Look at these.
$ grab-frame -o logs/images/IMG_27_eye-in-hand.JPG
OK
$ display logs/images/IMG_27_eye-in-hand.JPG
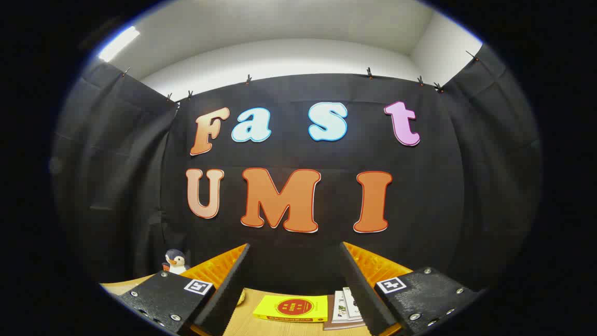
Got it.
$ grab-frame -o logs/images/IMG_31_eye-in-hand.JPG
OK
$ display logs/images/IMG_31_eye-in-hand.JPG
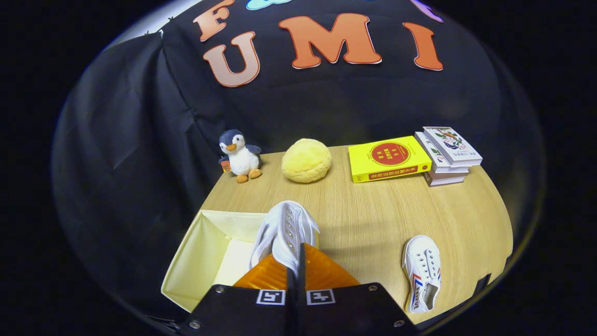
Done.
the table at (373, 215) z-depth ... 16 inches
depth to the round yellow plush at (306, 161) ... 20 inches
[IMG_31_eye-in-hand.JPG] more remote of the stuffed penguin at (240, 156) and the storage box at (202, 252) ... the stuffed penguin
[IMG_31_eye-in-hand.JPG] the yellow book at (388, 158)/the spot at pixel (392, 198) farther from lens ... the yellow book at (388, 158)
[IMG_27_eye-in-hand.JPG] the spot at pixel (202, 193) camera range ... 32 inches
